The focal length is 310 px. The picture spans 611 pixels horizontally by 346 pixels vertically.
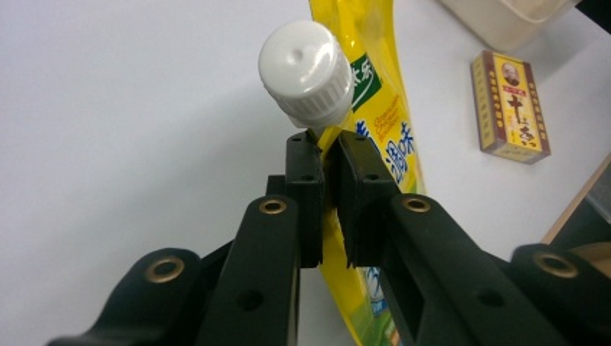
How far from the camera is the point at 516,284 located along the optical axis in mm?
63

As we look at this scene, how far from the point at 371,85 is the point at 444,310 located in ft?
0.363

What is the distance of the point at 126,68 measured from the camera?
26.4 cm

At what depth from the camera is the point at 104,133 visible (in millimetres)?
235

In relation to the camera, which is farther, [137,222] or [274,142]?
[274,142]

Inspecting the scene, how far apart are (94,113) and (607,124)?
537 mm

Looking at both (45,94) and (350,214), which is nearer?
(350,214)

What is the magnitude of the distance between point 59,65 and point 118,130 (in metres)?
0.079

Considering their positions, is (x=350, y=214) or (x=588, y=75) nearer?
(x=350, y=214)

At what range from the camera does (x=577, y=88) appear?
38.6 cm

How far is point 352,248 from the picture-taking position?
91 mm

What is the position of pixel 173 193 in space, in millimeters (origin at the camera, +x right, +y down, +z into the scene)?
(-96, 15, 226)

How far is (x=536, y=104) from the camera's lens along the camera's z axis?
321 mm

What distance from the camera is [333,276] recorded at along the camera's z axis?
114 mm

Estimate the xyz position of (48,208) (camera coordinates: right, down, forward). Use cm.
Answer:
(-16.9, 2.3, 20.4)

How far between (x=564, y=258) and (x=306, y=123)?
7.6cm

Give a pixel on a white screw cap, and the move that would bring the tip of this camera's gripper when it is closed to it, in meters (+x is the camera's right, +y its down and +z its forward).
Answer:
(306, 71), offset (-0.005, -0.025, -0.017)

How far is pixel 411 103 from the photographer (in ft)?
1.040
